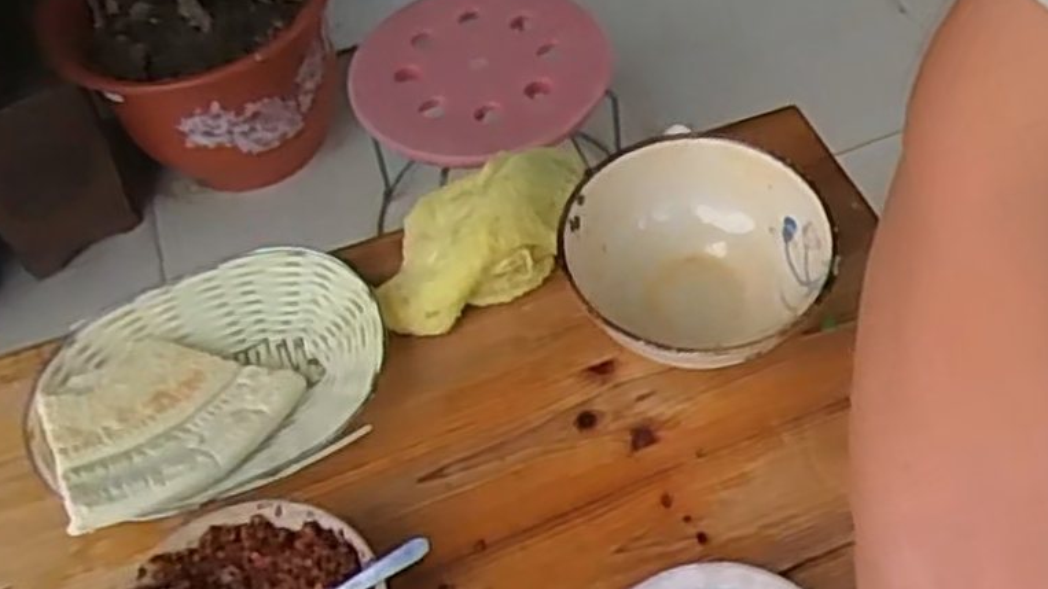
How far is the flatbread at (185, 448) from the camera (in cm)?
63.2
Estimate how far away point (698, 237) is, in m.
0.627
